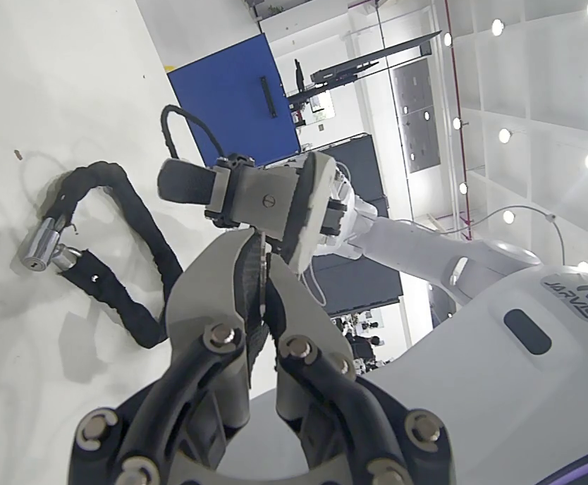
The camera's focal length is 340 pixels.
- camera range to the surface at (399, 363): 467 mm
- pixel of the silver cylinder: (36, 244)
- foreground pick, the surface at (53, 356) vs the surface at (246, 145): the surface at (53, 356)
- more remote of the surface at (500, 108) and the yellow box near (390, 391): no yellow box in view
